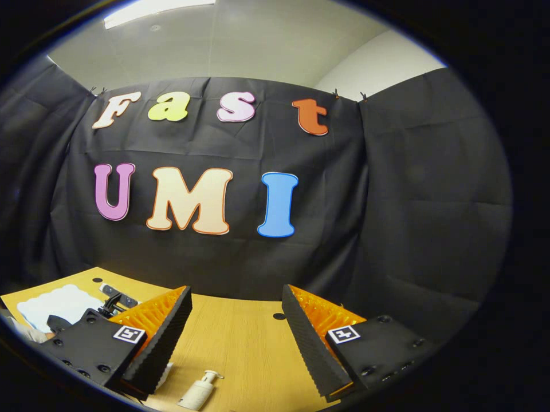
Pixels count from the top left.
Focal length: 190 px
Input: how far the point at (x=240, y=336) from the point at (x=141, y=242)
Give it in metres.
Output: Roughly 0.676 metres
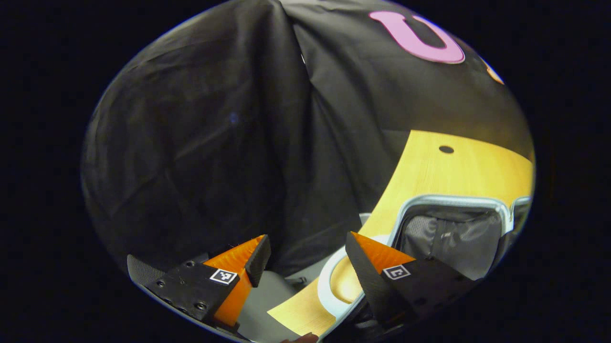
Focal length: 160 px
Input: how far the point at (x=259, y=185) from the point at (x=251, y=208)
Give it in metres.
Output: Roughly 0.121 metres
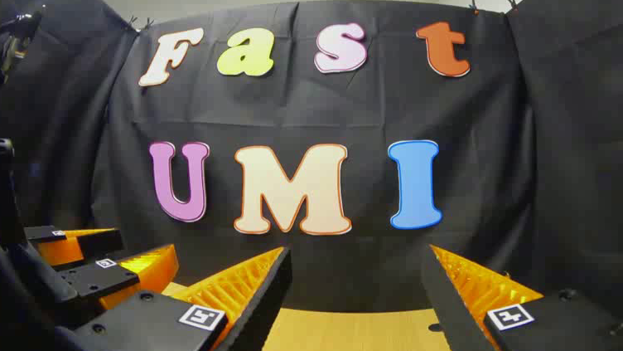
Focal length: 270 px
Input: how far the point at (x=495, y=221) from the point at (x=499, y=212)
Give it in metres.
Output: Roughly 0.040 metres
